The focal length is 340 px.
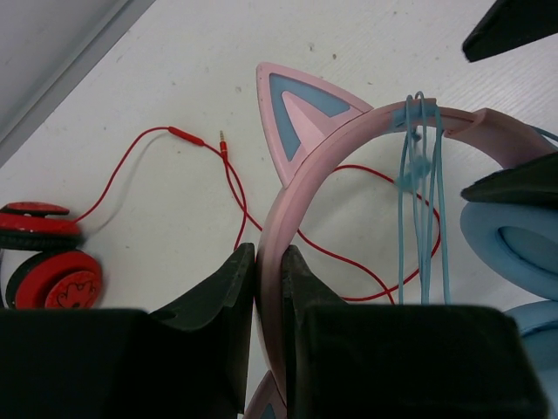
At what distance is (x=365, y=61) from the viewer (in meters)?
0.341

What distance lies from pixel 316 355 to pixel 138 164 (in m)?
0.417

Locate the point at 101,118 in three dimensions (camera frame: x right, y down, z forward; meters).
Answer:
(-0.223, -0.119, 0.419)

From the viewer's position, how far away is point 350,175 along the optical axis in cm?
34.3

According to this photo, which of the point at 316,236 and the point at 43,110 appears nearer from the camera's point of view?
the point at 316,236

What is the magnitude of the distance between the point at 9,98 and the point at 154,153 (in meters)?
0.252

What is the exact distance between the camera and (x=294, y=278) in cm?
10.1

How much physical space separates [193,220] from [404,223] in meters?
0.227

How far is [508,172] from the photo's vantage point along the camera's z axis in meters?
0.135

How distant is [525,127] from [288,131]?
115 mm

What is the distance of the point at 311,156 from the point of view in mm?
132

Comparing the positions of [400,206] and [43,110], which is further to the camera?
[43,110]

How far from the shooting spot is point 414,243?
12.91 inches

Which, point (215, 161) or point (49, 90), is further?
point (49, 90)

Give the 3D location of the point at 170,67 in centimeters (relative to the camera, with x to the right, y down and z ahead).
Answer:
(-13.0, -17.1, 39.7)

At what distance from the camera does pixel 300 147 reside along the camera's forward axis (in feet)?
0.442

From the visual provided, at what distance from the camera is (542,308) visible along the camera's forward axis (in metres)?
0.168
